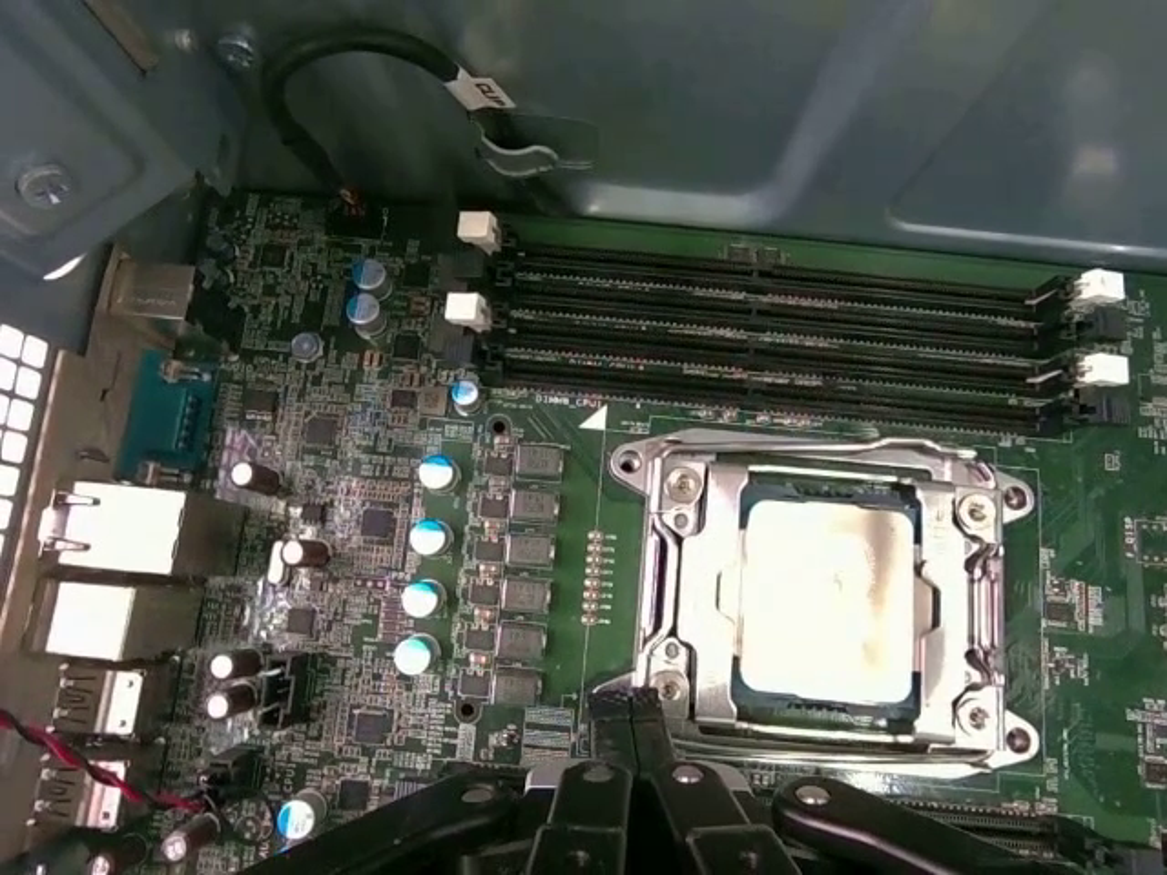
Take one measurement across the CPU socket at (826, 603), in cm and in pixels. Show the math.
Actual span ~ 8.3 cm
Edge pixels: (641, 595), (1002, 612)
Apparent span = sqrt((1002 - 641)**2 + (612 - 595)**2) = 361 px
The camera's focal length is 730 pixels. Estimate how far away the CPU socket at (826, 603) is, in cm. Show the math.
Depth = focal length * actual span / apparent span = 730 * 8.3 / 361 = 16.8 cm
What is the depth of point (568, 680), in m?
0.165
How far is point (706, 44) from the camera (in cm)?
13.0
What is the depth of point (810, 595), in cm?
16.2
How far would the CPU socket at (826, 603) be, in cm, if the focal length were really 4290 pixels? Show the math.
Depth = focal length * actual span / apparent span = 4290 * 8.3 / 361 = 98.6 cm
